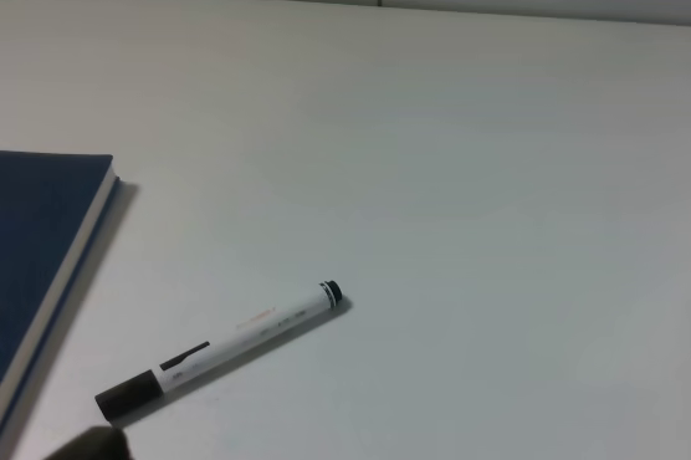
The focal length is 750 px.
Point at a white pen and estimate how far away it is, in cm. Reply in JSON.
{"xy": [144, 387], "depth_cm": 39.8}
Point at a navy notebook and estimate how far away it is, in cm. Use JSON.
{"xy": [54, 194], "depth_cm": 47.5}
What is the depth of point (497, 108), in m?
0.569
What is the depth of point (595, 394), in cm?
40.4
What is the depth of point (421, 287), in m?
0.453
